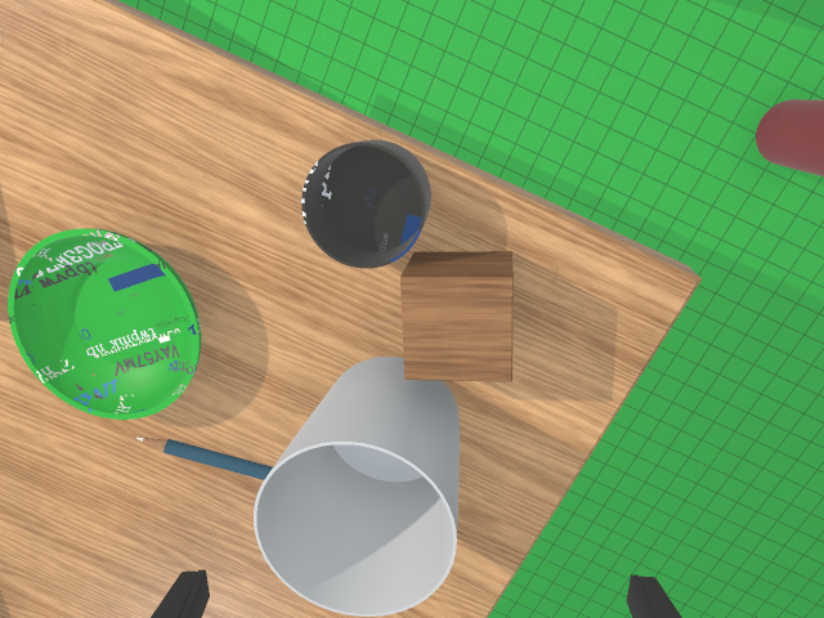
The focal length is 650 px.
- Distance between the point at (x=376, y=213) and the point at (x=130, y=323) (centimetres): 14.9 cm
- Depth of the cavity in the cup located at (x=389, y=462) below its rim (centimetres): 9.1 cm
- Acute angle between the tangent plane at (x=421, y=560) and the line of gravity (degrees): 3°
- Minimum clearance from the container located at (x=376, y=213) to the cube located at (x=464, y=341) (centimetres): 0.5 cm
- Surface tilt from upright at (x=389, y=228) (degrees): 90°
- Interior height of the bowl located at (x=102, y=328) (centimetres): 2.0 cm
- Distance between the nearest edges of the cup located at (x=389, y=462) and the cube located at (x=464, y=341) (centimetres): 0.8 cm
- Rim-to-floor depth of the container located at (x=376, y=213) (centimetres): 2.6 cm
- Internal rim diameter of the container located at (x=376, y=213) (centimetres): 5.2 cm
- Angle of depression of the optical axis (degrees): 70°
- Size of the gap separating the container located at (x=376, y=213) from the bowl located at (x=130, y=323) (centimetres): 7.3 cm
